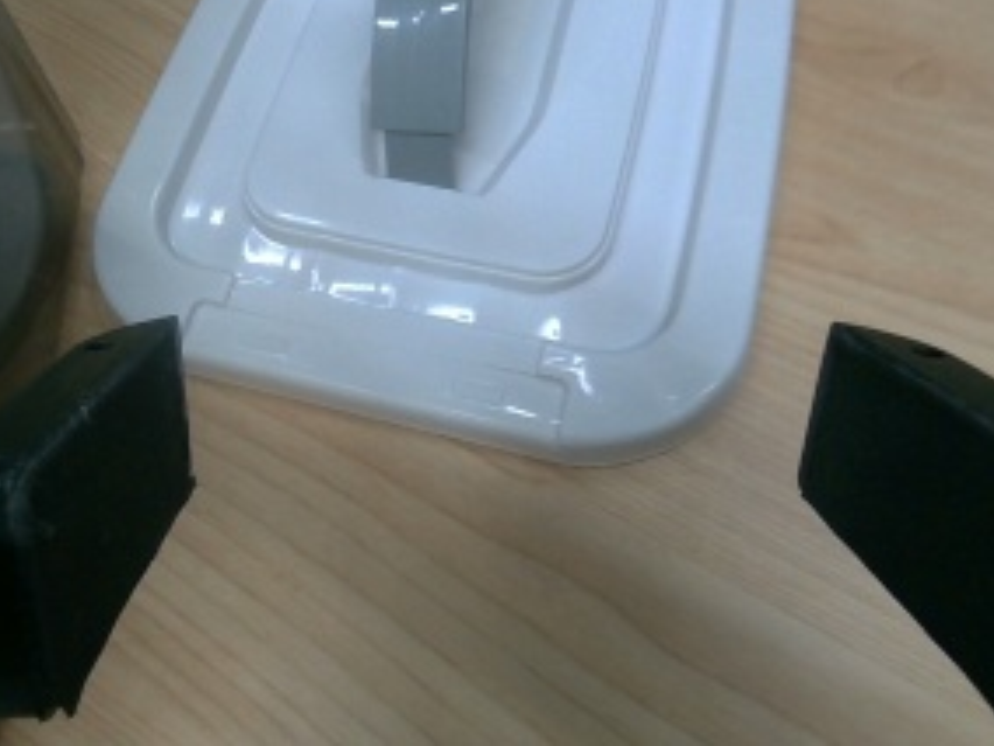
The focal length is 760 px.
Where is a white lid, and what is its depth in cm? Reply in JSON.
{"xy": [516, 313], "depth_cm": 18.3}
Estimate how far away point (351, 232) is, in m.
0.20
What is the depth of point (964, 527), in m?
0.07
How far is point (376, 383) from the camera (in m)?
0.18
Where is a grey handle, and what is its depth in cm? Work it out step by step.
Position in the image: (421, 8)
Edge pixels: (376, 38), (466, 47)
Size in pixels = √((466 − 376)² + (47 − 38)²) = 90 px
True size ≈ 2.3 cm
Depth = focal length × true size ÷ size in pixels = 760 × 2.3 ÷ 90 = 19.4 cm
